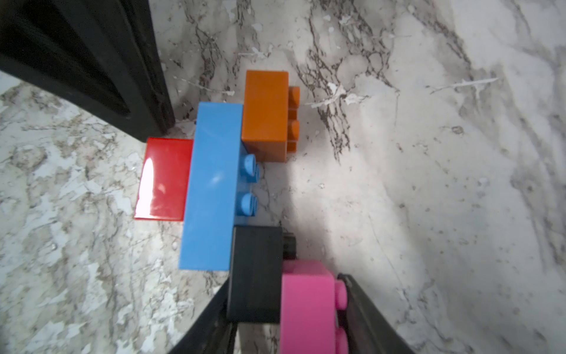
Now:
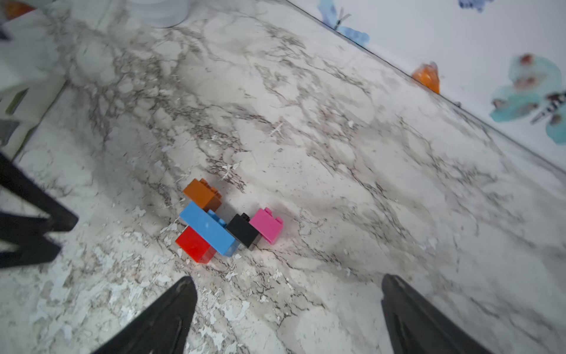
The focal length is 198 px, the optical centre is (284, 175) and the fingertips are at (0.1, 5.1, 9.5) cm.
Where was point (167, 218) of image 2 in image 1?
[188, 105]
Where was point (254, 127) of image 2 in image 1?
[432, 52]
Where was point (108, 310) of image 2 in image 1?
[25, 185]
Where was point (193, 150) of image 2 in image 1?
[297, 20]
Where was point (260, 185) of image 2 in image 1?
[376, 169]
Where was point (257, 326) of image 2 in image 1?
out of view
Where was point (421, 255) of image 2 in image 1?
out of view
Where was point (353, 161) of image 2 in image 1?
out of view
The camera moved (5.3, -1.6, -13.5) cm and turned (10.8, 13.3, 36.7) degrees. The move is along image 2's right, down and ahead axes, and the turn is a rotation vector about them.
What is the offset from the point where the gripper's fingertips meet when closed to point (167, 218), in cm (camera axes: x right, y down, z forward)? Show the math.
In image 1: (188, 105)
Lens distortion: small
Without the rotation = (188, 105) rotated by (-10.8, -13.3, -36.7) degrees = (112, 231)
Disparity in x = 112 - 167 = -55 px
Pixels from centre = 112 - 284 = -172 px
Depth = (focal length · move right - pixels from centre · move ahead) / disparity = (198 · 5.3 - (-172) · (-13.5)) / (-55) = (1049.4 - 2322) / (-55) = -1272.6 / (-55) = 23.1 cm
Right of the camera ≈ -13.7 cm
Down from the camera ≈ 4.6 cm
From the fingertips = (right, down, depth) - fingertips = (-13.7, 4.6, 23.1) - (0.1, 5.1, 9.5) = (-13.8, -0.5, 13.6) cm
Between the fingers? no
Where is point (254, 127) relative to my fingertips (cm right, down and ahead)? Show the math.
In image 1: (432, 52)
Lens distortion: small
Without the rotation = (432, 52) rotated by (-10.8, -13.3, -36.7) degrees = (292, 67)
Disparity in y = 67 - 127 = -60 px
Pixels from centre = 67 - 175 = -108 px
Depth = (focal length · move down - pixels from centre · move ahead) / disparity = (198 · (-1.6) - (-108) · (-13.5)) / (-60) = (-316.8 - 1458) / (-60) = -1774.8 / (-60) = 29.6 cm
Right of the camera ≈ -4.4 cm
Down from the camera ≈ -6.7 cm
From the fingertips = (right, down, depth) - fingertips = (-4.4, -6.7, 29.6) - (0.1, 5.1, 9.5) = (-4.5, -11.8, 20.1) cm
Between the fingers? no
